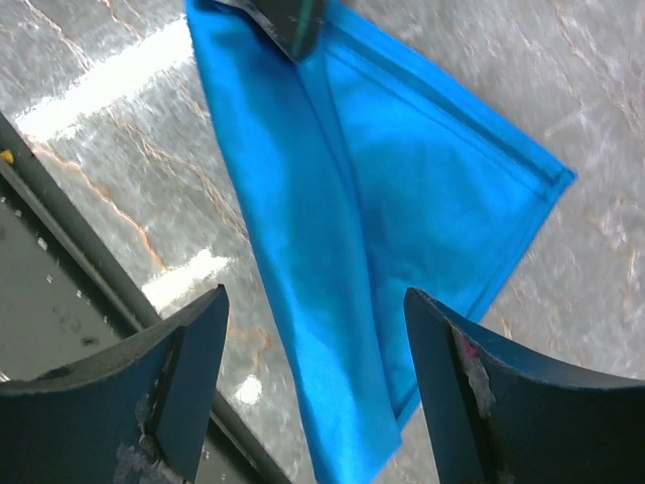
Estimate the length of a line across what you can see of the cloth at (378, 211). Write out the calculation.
True span ≈ 16.6 cm
Opposite edges: (253, 248), (555, 160)
Span in the image = sqrt((555 - 253)^2 + (248 - 160)^2) = 315 px
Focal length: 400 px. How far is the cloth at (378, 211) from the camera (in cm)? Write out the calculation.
Distance = focal length * true span / span in the image = 400 * 16.6 / 315 = 21.1 cm
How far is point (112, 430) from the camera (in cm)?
6.6
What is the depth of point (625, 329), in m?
0.252
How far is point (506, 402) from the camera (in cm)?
6.9
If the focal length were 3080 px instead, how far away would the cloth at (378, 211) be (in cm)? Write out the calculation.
Distance = focal length * true span / span in the image = 3080 * 16.6 / 315 = 162.3 cm
